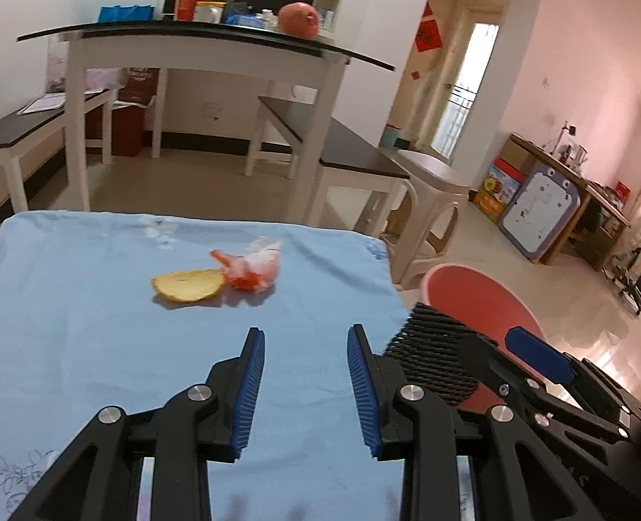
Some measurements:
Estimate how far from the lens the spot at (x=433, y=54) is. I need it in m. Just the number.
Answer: 2.649
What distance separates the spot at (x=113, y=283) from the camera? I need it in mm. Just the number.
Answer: 265
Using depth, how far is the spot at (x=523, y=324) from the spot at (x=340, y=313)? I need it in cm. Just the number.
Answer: 29.8
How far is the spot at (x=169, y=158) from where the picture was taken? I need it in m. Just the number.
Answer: 1.552
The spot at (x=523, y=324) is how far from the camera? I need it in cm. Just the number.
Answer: 39.0
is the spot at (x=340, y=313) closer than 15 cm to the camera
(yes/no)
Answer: no
